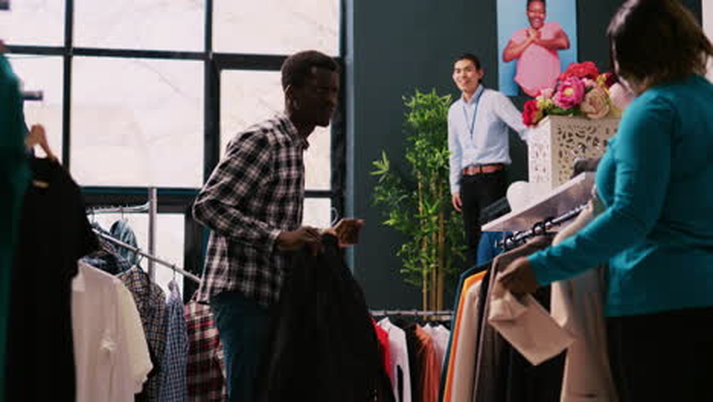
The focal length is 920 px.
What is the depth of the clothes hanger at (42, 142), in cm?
191.8
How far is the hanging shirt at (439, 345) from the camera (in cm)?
461.3
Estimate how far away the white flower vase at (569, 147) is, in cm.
339.8
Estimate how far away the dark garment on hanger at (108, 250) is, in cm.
490.6
